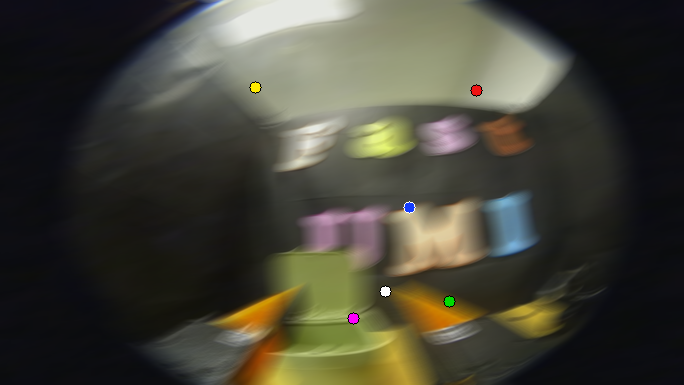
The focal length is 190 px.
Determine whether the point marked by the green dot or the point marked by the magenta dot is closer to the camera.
point marked by the magenta dot

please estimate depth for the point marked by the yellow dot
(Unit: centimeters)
187

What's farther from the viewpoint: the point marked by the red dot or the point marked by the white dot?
point marked by the red dot

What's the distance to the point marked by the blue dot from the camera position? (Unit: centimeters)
73

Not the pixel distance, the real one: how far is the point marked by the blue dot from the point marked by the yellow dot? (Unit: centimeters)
241

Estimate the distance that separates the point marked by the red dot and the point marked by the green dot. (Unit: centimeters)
215

